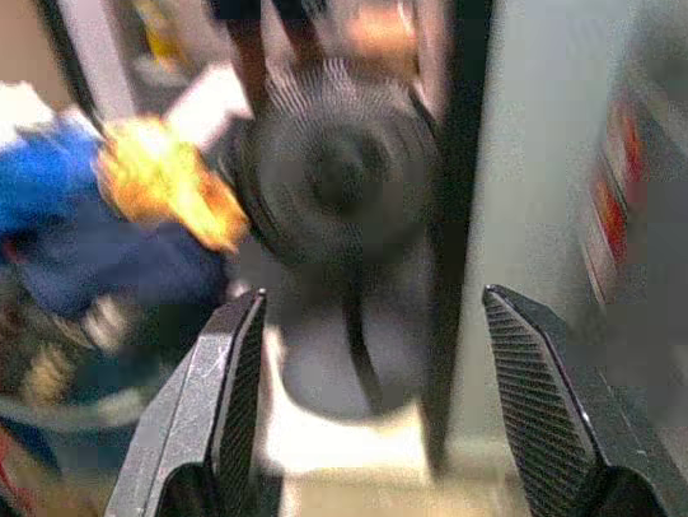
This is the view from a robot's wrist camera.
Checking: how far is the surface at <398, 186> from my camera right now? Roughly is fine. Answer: 80 cm
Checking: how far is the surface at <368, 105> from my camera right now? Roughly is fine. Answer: 78 cm
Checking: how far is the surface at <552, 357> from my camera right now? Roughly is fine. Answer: 9 cm
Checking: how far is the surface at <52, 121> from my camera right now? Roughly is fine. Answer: 63 cm
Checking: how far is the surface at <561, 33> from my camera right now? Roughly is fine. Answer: 50 cm
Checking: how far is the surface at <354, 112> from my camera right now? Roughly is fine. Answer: 78 cm
